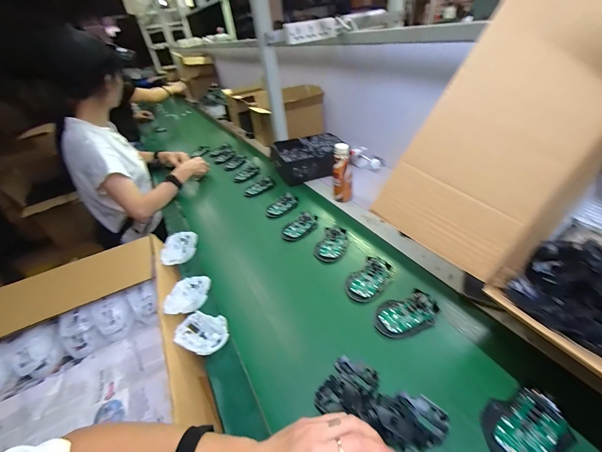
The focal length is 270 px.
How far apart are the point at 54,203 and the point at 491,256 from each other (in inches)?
99.74

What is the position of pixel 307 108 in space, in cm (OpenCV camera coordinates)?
(2.5, -45.0, 104.7)

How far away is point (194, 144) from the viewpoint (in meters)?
1.727

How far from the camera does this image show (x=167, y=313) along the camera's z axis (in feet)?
1.682

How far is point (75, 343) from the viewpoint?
54.8 cm

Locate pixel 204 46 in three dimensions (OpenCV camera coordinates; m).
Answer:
(-0.742, -1.379, 2.104)

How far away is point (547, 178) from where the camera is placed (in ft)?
1.092

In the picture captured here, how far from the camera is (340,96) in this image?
43.43 inches

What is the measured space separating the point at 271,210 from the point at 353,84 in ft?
2.091

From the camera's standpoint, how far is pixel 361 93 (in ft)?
3.535

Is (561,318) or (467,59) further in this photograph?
(467,59)

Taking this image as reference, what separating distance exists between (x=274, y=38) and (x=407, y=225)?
715mm

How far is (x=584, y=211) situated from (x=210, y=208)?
2.874ft

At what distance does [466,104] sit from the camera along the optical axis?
1.205 feet

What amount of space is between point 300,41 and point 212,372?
0.917 meters

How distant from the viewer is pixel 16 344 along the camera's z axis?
516 mm

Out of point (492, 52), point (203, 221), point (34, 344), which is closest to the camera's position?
point (492, 52)

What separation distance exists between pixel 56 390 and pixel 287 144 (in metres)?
0.872

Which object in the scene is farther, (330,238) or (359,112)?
(359,112)

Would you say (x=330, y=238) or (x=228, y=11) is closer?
(x=330, y=238)

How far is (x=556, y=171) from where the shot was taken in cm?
32.9

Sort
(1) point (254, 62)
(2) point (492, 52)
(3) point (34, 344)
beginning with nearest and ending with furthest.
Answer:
(2) point (492, 52) → (3) point (34, 344) → (1) point (254, 62)

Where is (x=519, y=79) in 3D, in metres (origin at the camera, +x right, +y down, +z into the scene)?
(0.277, -0.186, 0.347)
